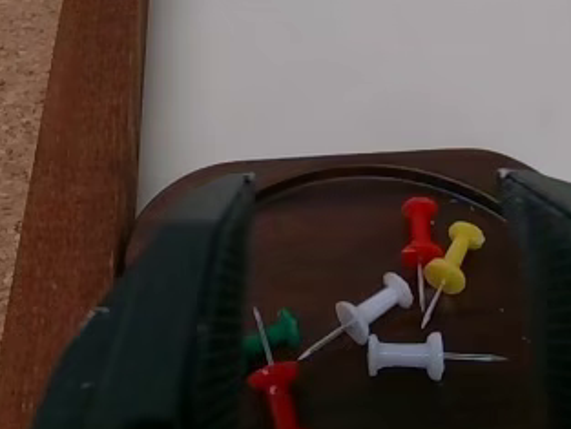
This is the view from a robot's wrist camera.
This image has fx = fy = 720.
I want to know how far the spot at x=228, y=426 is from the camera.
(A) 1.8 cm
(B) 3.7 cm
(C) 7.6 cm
C
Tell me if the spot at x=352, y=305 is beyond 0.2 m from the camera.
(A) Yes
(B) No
B
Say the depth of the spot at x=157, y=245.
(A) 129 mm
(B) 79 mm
B
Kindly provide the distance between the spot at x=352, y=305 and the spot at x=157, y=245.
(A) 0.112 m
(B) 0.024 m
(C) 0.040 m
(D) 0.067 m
D
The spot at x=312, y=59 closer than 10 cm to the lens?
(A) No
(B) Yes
A
